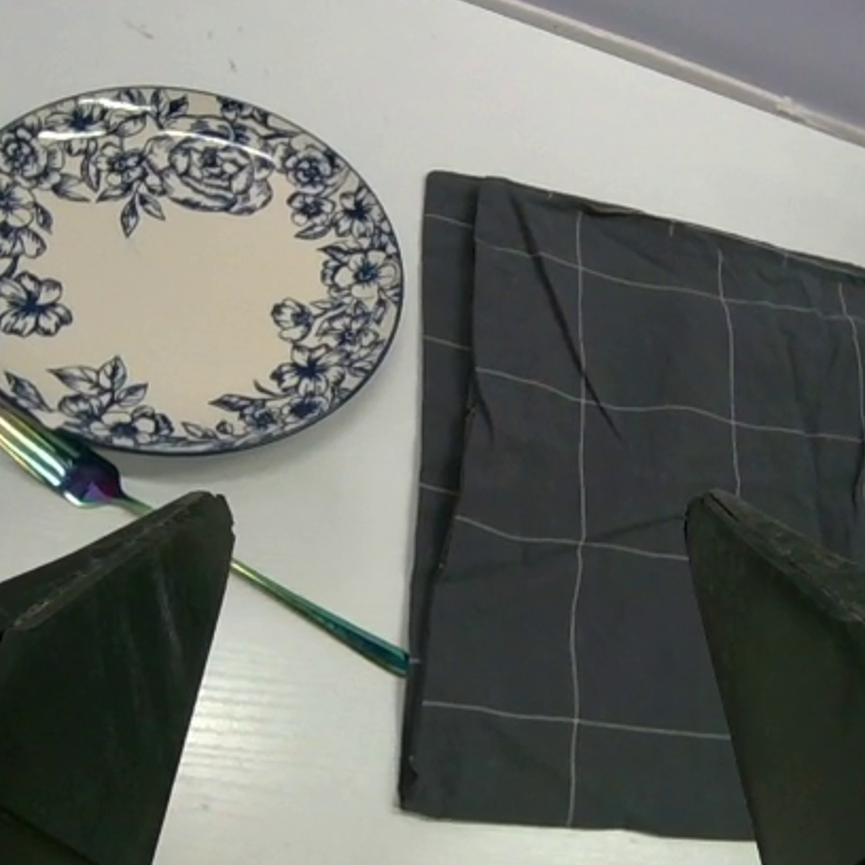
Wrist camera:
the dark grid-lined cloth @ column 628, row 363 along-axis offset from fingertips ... 244 millimeters
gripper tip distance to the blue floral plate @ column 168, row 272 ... 315 millimeters
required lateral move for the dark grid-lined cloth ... right
